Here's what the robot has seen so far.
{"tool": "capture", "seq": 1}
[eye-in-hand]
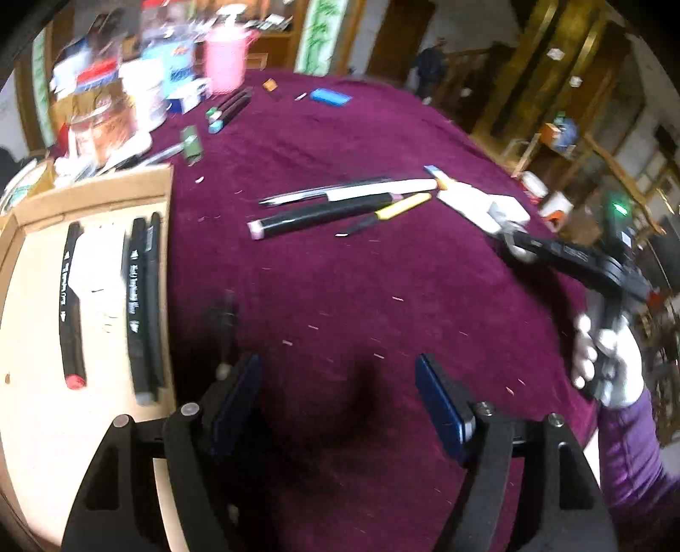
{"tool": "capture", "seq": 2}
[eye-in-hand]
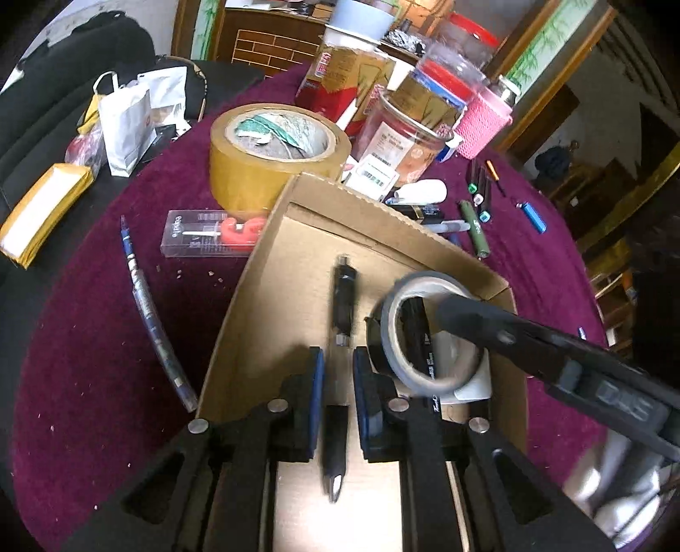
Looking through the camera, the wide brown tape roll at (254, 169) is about 5.7 inches away.
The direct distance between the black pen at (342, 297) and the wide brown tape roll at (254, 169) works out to 3.8 inches.
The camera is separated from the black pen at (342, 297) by 6.1 inches.
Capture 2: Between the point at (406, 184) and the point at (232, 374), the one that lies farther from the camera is the point at (406, 184).
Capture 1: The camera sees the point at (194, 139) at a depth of 9.8 inches.
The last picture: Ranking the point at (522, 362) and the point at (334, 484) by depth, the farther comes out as the point at (334, 484).
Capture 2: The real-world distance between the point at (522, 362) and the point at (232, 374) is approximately 5.2 inches.
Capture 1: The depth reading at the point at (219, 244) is 7.5 inches.
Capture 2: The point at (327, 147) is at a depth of 7.0 inches.
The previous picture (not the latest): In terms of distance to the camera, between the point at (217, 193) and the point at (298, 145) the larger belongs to the point at (298, 145).
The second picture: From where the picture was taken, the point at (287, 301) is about 5.8 inches away.
